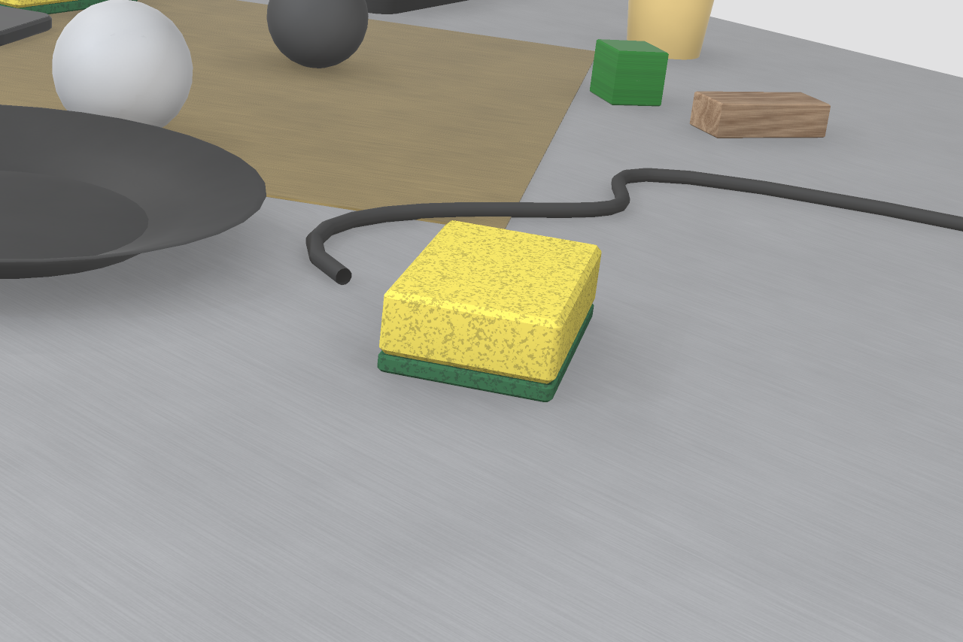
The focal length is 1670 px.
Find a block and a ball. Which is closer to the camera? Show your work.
Block: pixel (759, 114), depth ≈ 90.6 cm
Ball: pixel (123, 63), depth ≈ 72.5 cm
Depths: 72.5 < 90.6
Closer to the camera: ball
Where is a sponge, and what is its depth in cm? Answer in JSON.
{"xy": [490, 310], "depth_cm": 52.6}
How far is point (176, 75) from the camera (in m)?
0.741
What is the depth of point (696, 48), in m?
1.106
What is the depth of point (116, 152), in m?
0.699
